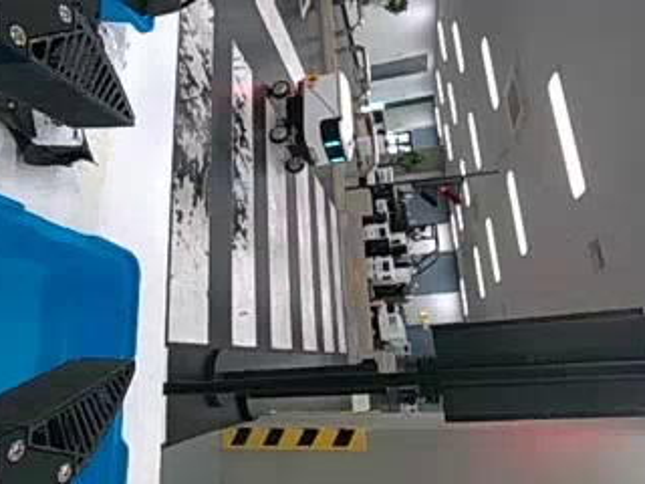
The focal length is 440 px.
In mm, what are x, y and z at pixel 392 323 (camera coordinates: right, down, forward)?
(1468, 1752, 9535)

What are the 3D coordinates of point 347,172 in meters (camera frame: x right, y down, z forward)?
(0.431, -1.241, 7.858)

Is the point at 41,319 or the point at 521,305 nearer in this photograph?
the point at 41,319

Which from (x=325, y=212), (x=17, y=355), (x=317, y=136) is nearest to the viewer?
(x=17, y=355)

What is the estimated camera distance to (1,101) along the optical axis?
1.338 ft

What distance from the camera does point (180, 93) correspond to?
2.37m

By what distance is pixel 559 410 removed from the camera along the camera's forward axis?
1.55 meters

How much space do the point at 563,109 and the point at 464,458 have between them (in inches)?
142.96

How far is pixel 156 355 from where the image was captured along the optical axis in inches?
24.72

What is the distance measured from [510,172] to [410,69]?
3730 mm

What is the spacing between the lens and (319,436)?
225.9cm

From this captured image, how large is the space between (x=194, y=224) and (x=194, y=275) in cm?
28.3

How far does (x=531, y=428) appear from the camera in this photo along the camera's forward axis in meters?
2.10

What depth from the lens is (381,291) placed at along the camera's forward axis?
1055.0 centimetres

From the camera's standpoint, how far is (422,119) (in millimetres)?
9819

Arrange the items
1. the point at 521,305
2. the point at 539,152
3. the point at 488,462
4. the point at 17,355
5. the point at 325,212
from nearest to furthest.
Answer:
the point at 17,355, the point at 488,462, the point at 539,152, the point at 325,212, the point at 521,305

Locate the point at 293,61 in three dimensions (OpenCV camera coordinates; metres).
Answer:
(-0.359, -2.171, 5.226)

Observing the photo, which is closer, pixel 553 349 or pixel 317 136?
pixel 553 349

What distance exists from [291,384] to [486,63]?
696.7 cm

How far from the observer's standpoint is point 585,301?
14.668ft

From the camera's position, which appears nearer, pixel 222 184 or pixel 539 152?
pixel 222 184

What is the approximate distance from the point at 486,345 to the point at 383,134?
8.89 m

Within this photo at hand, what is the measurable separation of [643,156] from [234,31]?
3.09m
